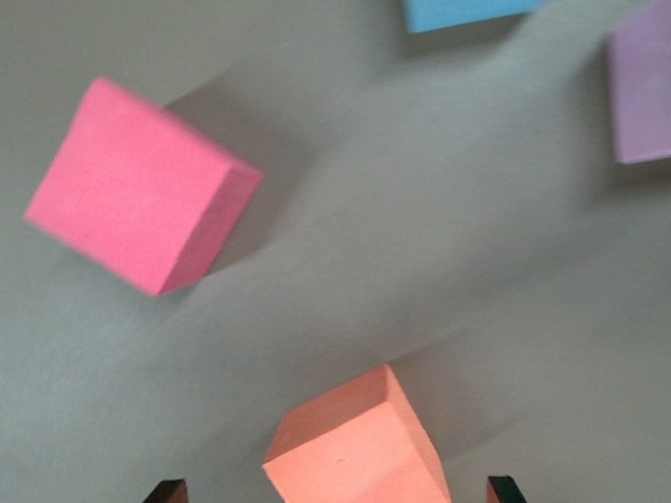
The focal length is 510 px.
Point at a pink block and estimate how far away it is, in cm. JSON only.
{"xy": [140, 194], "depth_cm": 19.3}
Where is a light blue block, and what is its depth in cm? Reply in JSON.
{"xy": [434, 5], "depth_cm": 20.8}
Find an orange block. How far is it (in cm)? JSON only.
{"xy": [351, 463], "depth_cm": 21.1}
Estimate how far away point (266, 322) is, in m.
0.26
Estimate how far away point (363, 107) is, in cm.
24.5
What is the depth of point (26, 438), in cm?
27.6
